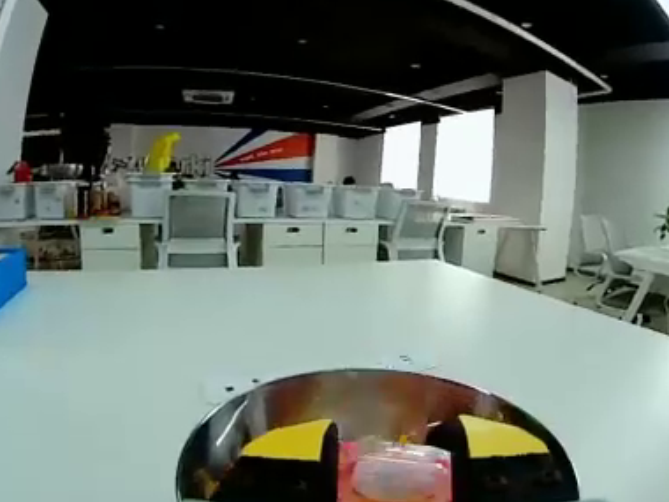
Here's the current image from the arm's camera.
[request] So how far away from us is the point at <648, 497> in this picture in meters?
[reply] 0.16m
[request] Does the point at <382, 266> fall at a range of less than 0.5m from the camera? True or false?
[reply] false
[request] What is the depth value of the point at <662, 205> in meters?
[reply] 3.07m
